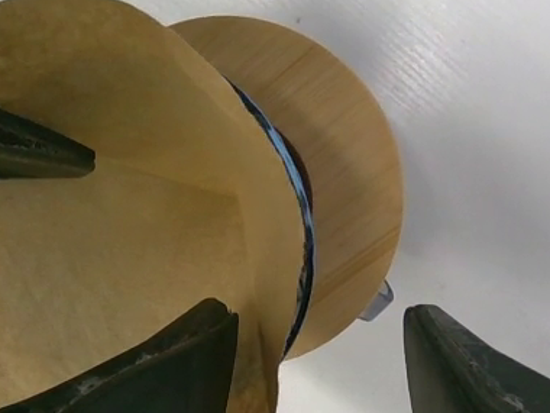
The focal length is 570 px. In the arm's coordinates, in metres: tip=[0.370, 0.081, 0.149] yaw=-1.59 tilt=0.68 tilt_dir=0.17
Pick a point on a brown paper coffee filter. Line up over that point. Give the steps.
Brown paper coffee filter: pixel (15, 284)
Spot straight below the gripper: (340, 265)
Error right in the picture ≈ -0.077 m
Error up in the picture ≈ 0.007 m (measured in the arm's xy plane; from this camera angle, the point appears below the landing spot)
Picture right, in the arm's axes = (cos(yaw), sin(yaw)) = (cos(-1.59), sin(-1.59)) = (-0.019, -1.000)
Picture up, in the arm's axes = (-sin(yaw), cos(yaw)) = (1.000, -0.019)
Move = error right * picture right + error up * picture up = -0.077 * (-0.019, -1.000) + 0.007 * (1.000, -0.019) = (0.008, 0.077) m
New position = tip + move = (0.370, 0.081) + (0.008, 0.077) = (0.378, 0.158) m
Distance to move = sqrt(0.008^2 + 0.077^2) = 0.077 m
Already lined up (within 0.02 m)? 0.077 >= 0.02, so no
